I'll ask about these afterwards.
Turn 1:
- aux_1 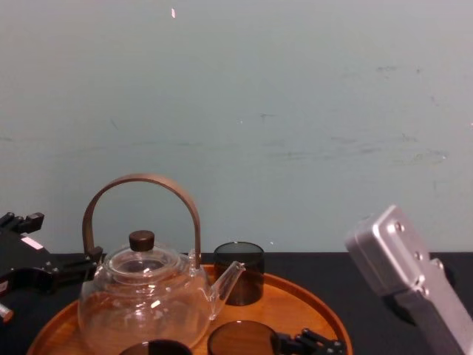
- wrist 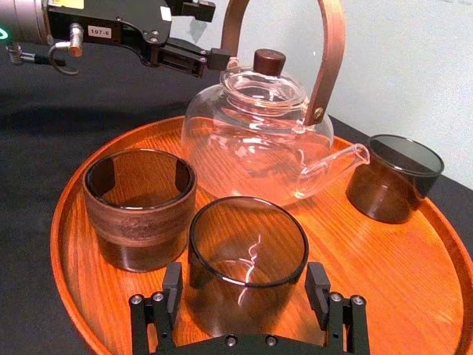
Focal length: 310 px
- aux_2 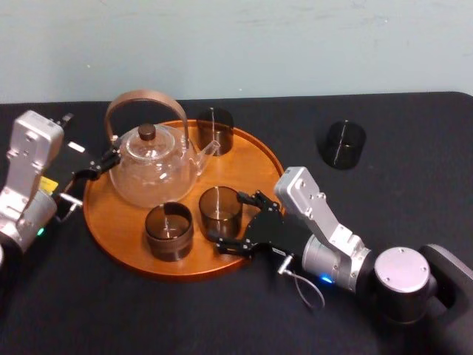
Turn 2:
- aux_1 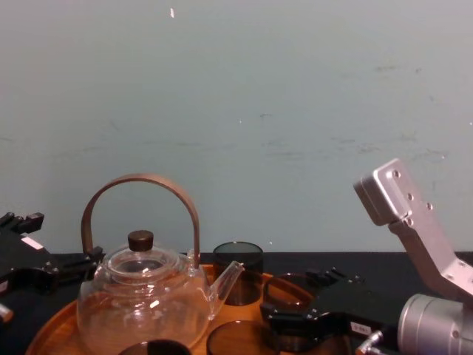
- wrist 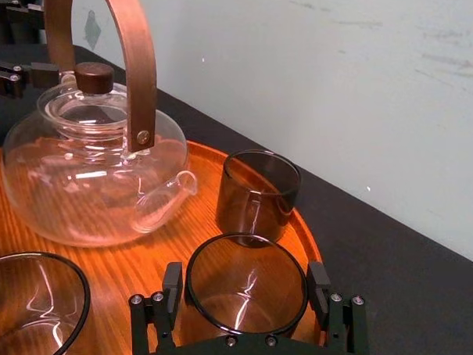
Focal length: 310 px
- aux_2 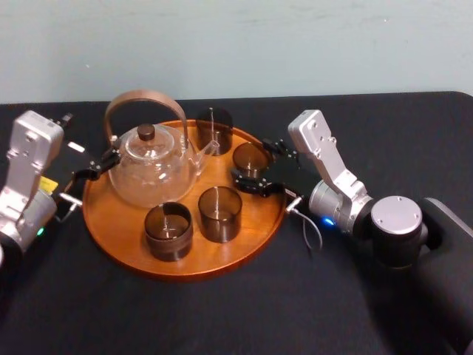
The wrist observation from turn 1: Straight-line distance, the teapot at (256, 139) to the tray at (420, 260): seventeen centimetres.
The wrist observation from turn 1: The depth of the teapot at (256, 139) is twenty-four centimetres.
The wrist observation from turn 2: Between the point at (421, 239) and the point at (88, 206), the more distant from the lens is the point at (421, 239).
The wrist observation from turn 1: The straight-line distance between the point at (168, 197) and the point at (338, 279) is fourteen centimetres.
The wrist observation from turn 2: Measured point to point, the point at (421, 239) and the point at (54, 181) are thirty-four centimetres apart.
